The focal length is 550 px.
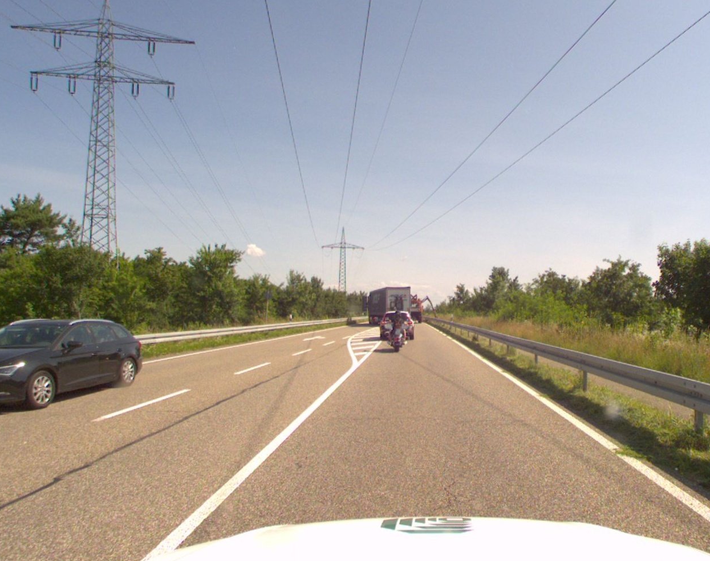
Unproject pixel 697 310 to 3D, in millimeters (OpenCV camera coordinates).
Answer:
(17658, 1507, 26531)

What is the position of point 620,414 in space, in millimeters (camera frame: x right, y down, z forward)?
(3580, 1763, 6964)

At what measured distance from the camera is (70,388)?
33.4 ft

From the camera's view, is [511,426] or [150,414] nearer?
[511,426]

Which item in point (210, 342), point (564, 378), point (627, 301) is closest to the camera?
point (564, 378)

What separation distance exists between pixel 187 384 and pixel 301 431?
571 cm

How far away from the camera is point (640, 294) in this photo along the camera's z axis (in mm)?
37519

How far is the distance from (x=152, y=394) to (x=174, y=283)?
2429cm

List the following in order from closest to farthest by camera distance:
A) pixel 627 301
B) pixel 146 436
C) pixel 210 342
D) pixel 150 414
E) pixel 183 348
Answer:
1. pixel 146 436
2. pixel 150 414
3. pixel 183 348
4. pixel 210 342
5. pixel 627 301

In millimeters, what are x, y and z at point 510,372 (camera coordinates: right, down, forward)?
(3782, 2197, 12884)

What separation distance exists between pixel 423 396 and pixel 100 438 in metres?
5.00

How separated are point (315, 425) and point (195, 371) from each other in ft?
27.1

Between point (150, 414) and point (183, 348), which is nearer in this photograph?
point (150, 414)

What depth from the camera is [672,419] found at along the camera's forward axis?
6378mm

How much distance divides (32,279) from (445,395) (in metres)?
23.4

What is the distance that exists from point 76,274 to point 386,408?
858 inches

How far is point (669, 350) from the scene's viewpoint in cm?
1305

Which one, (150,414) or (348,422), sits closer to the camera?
(348,422)

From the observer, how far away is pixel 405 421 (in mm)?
7336

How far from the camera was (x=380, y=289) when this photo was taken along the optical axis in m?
61.6

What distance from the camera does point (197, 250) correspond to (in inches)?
1555

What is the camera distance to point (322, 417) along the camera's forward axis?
8005 millimetres

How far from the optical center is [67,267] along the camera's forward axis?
26309 millimetres
